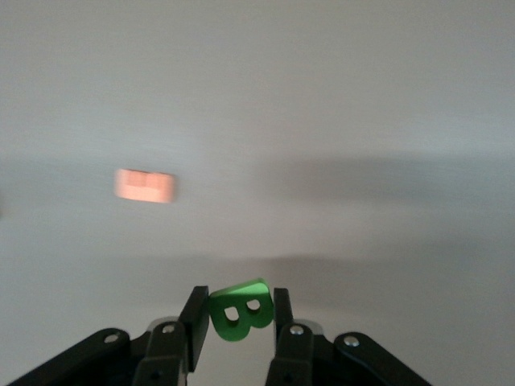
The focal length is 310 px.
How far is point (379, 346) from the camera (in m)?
0.108
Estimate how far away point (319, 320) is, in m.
0.220
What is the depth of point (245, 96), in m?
0.208
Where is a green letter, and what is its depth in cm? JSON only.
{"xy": [240, 309], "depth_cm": 15.5}
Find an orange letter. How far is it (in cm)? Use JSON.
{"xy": [146, 185], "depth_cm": 21.0}
